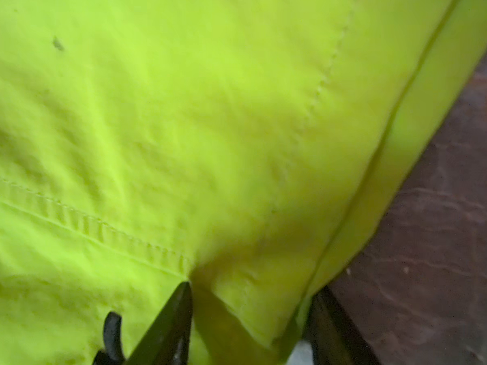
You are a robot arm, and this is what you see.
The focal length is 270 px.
Camera view: the lime fabric near (157,95) left or right of the gripper?
left

What's the along-axis gap between the gripper tips and the lime fabric near (157,95) in meters?
0.025 m

